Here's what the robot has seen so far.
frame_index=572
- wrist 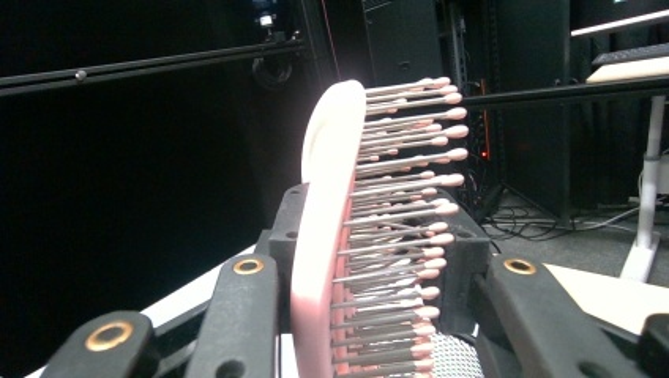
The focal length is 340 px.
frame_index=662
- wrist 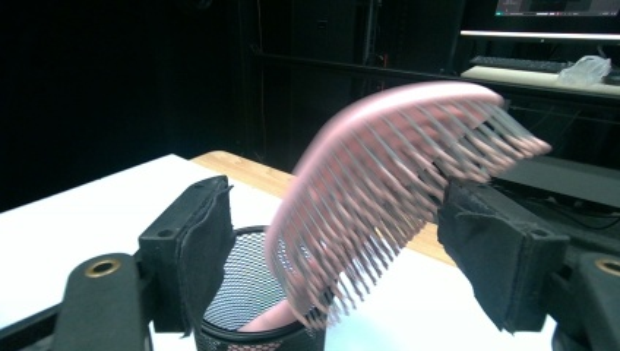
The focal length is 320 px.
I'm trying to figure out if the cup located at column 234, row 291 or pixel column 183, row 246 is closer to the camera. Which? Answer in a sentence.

Of pixel column 183, row 246 and the cup located at column 234, row 291, the one nearer the lens is pixel column 183, row 246.

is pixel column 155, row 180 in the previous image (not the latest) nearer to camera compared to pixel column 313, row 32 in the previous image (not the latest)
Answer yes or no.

Yes.

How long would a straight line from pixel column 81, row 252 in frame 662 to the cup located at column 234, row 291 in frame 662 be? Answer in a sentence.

The distance separating pixel column 81, row 252 in frame 662 and the cup located at column 234, row 291 in frame 662 is roughly 0.22m.

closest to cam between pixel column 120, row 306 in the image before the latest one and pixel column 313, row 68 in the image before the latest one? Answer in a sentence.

Between pixel column 120, row 306 in the image before the latest one and pixel column 313, row 68 in the image before the latest one, the one closer to the camera is pixel column 120, row 306 in the image before the latest one.

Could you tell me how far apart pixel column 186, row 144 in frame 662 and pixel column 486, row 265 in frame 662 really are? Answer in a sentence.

The 3D distance between pixel column 186, row 144 in frame 662 and pixel column 486, row 265 in frame 662 comes to 1.39m.

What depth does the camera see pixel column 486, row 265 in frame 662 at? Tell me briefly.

The depth of pixel column 486, row 265 in frame 662 is 0.08m.

